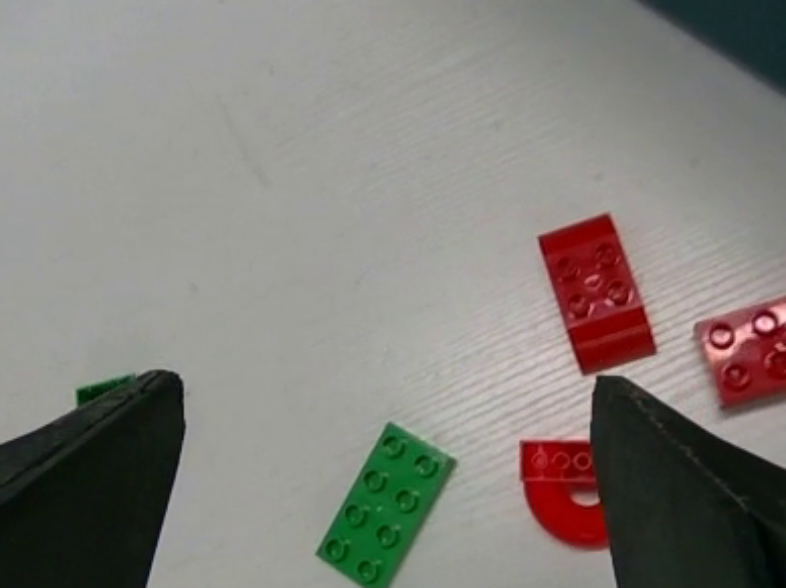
Which direction of camera yaw, left or right, would bring the red arch seen at column 566, row 487 closer to the middle of the image?
(A) left
(B) right
=> (B) right
Viewing the camera frame through a mirror by mistake, on which side of the gripper would the red arch seen at column 566, row 487 seem to be, right or left?
(A) right
(B) left
=> (B) left
